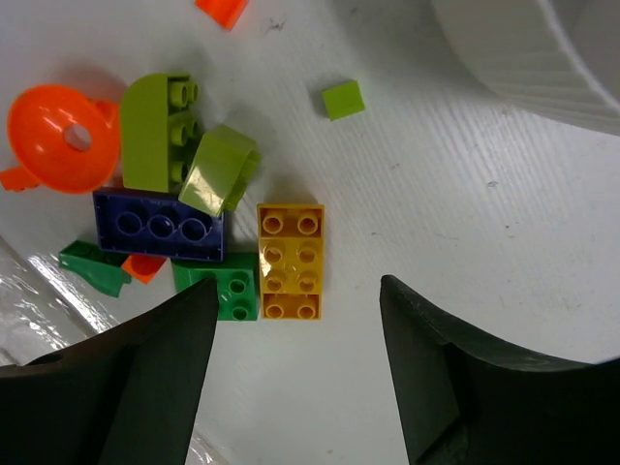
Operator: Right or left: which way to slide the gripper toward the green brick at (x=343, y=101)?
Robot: right
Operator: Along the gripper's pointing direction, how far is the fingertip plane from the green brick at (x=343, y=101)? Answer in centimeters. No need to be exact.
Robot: 7
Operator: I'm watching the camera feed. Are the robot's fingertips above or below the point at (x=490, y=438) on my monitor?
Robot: above
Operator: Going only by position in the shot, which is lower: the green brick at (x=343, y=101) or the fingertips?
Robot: the fingertips
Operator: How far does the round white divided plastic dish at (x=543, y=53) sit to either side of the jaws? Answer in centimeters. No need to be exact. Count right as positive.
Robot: 6
